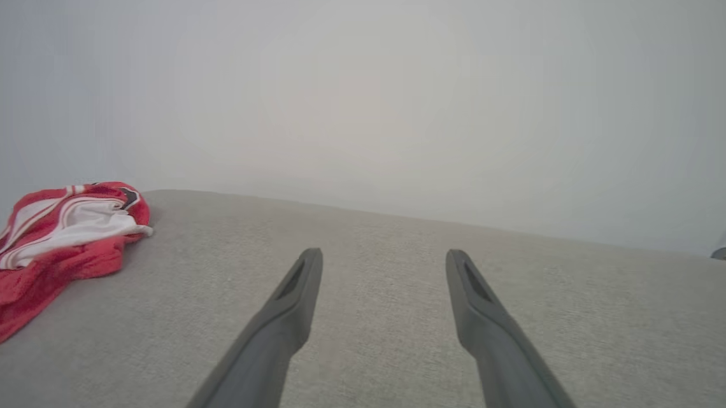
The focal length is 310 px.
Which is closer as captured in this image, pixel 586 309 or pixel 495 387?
pixel 495 387

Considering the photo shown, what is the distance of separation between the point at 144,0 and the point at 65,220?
452 mm

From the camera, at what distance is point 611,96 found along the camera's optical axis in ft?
1.274

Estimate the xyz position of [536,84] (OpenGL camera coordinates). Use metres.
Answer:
(0.237, 0.164, -0.415)

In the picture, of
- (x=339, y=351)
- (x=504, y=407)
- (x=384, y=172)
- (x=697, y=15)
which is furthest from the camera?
(x=384, y=172)

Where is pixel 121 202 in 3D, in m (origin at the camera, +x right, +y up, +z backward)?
(-0.300, 0.002, -0.399)

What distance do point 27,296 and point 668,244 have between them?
79.7 centimetres

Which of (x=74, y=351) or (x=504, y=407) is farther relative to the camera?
(x=74, y=351)

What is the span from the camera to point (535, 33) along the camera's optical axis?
38.8 cm

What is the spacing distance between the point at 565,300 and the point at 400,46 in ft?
1.277

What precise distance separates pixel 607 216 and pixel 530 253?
0.248 m

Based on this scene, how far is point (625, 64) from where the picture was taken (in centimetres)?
36.7

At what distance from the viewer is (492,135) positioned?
0.469m

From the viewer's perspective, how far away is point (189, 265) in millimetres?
344

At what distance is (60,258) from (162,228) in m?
0.113

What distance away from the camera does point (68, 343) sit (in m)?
0.266

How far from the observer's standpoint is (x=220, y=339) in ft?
0.827

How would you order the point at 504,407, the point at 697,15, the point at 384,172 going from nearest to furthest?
1. the point at 504,407
2. the point at 697,15
3. the point at 384,172

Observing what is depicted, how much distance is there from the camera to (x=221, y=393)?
0.060m

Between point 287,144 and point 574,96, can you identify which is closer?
point 574,96

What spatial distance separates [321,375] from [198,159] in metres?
0.633

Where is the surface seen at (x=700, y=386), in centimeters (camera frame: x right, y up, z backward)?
(21.7, -11.8, -18.1)

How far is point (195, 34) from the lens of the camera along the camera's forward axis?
573 millimetres
